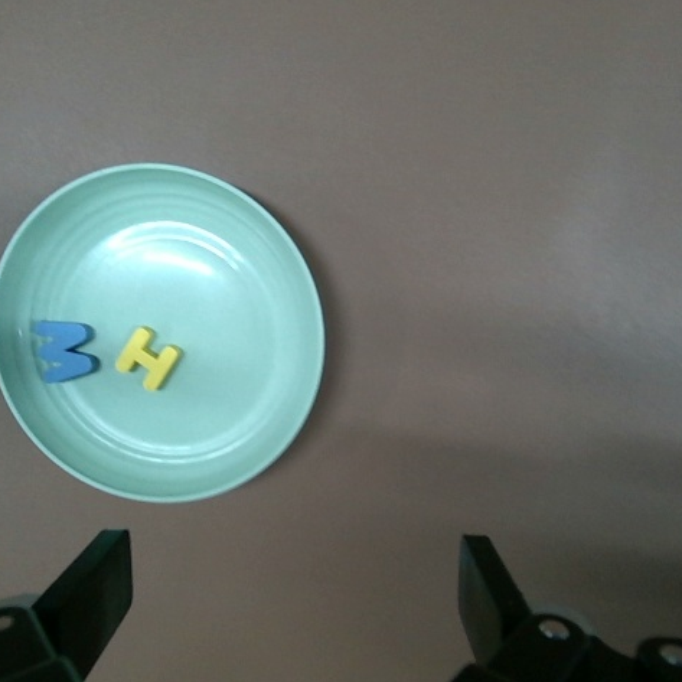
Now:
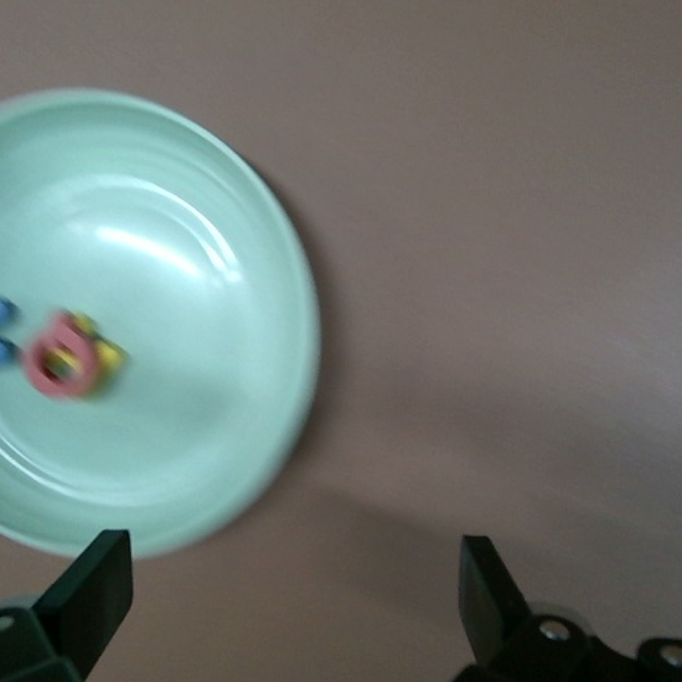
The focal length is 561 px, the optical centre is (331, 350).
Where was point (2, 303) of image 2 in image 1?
[82, 327]
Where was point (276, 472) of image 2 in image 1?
[306, 423]
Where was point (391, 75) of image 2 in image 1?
[351, 116]
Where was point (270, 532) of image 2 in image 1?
[307, 468]
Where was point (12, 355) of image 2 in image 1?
[95, 364]
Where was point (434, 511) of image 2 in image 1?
[426, 435]
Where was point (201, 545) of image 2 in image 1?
[257, 485]
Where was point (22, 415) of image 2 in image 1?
[110, 409]
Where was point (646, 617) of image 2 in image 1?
[588, 489]
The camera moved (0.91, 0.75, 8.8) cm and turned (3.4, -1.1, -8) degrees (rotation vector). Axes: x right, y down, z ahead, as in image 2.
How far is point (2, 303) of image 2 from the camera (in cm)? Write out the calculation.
Same point in image 1: (82, 327)
Lens distortion: small
Corrected for the turn = (82, 327) rotated by (-3.4, 1.1, 8) degrees = (99, 327)
Shift in x = 99 − 2 = 97 px
Pixels from centre = 99 − 331 = -232 px
Depth = (focal length × move right − pixels from centre × move ahead) / shift = (561 × 0.91 − (-232) × 8.8) / 97 = (510.51 − (-2041.6)) / 97 = 2552.11 / 97 = 26.3 cm
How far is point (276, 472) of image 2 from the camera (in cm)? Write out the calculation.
Same point in image 1: (306, 423)
Lens distortion: small
Corrected for the turn = (306, 423) rotated by (-3.4, 1.1, 8) degrees = (304, 453)
Shift in x = 304 − 276 = 28 px
Pixels from centre = 304 − 331 = -27 px
Depth = (focal length × move right − pixels from centre × move ahead) / shift = (561 × 0.91 − (-27) × 8.8) / 28 = (510.51 − (-237.6)) / 28 = 748.11 / 28 = 26.7 cm
